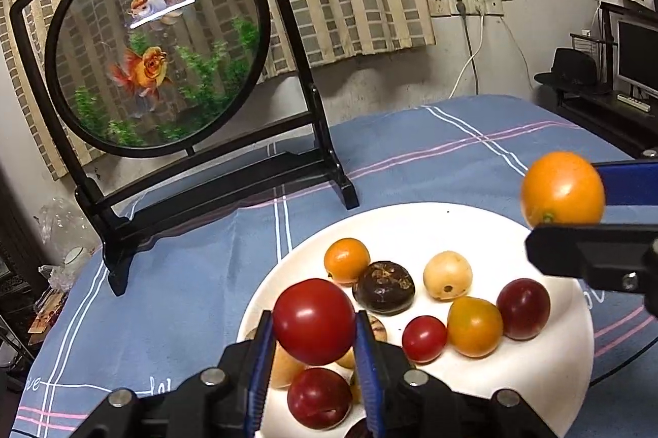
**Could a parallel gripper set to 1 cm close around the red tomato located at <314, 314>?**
no

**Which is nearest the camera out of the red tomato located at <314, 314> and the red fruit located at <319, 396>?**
the red tomato

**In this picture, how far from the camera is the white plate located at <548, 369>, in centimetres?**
~14.8 cm

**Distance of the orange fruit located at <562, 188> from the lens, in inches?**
~3.0 in

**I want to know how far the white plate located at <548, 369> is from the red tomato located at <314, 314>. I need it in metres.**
~0.171 m

